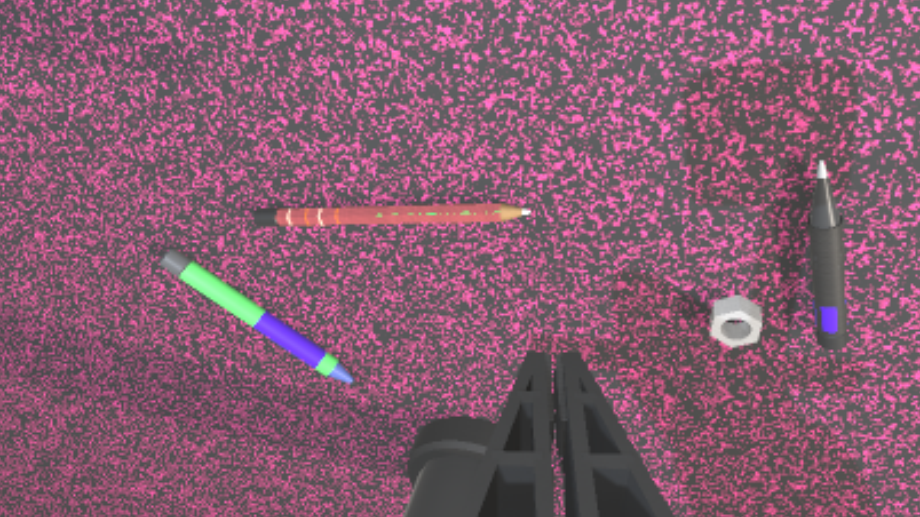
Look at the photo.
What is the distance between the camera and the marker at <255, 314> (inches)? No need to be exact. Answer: The depth of the marker at <255, 314> is 14 inches.
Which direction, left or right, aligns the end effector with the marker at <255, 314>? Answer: The lateral correction needed for the marker at <255, 314> is to the left.
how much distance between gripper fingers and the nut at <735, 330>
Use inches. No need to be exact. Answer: The nut at <735, 330> is located 6 inches from the end effector's fingertips.
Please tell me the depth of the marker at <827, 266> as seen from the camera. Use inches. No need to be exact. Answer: The distance from the camera to the marker at <827, 266> is 9 inches.
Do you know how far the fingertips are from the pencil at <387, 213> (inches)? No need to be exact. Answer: The pencil at <387, 213> sits 6 inches from the gripper's fingertips.
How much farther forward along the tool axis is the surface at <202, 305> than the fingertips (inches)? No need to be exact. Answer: The forward distance from the fingertips along the gripper's axis to the surface at <202, 305> is 7 inches.
